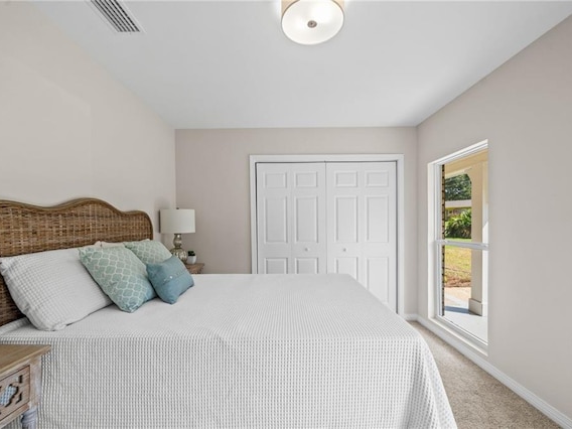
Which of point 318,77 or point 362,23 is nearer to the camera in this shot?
point 362,23

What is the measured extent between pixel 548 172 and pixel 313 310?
1.77 meters

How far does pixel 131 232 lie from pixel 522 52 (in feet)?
11.1

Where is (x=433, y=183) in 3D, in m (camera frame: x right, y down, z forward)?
(1.80, -0.38, 3.35)

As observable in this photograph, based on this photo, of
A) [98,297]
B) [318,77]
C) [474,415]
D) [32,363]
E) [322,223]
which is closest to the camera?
[32,363]

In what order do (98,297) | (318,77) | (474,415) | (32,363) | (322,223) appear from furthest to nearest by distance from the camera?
1. (322,223)
2. (318,77)
3. (474,415)
4. (98,297)
5. (32,363)

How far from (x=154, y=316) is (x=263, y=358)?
0.65 metres

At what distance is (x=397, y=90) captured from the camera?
8.40ft

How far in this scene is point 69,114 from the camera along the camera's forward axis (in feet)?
5.86

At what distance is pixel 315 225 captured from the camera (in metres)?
3.63

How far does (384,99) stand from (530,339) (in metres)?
2.32

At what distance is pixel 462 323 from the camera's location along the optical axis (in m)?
2.88

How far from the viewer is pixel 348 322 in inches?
53.9

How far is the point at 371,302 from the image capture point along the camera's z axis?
1.69 meters

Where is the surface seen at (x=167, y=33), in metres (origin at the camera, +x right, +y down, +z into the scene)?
(-0.76, -1.16, 1.74)

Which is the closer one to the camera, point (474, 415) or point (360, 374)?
point (360, 374)

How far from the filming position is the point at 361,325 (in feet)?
4.35

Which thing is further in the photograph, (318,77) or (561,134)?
(318,77)

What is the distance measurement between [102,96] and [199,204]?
5.54 feet

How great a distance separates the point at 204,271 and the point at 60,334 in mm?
2363

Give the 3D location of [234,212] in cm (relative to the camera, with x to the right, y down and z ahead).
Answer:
(-69, -2, 358)

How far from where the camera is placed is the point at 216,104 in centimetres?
280

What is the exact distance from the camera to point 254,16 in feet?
5.30
